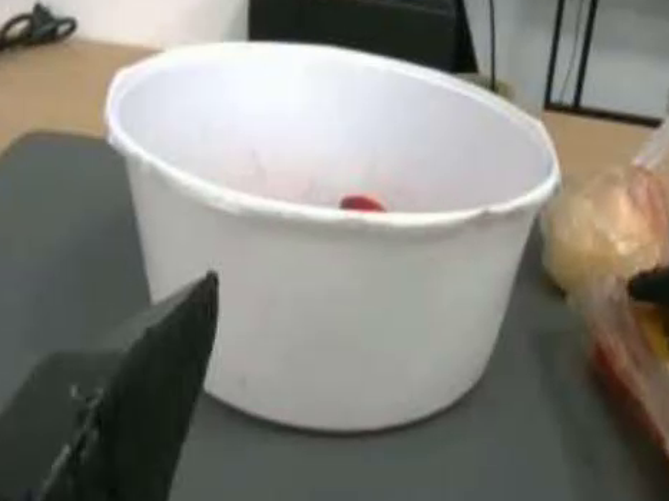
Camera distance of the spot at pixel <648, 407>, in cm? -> 29.7 cm.
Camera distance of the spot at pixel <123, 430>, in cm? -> 9.7 cm.
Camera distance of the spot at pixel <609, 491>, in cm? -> 29.9 cm.
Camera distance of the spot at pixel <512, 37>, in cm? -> 295.9 cm.
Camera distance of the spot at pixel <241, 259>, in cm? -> 28.9 cm.
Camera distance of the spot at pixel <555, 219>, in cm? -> 43.5 cm.
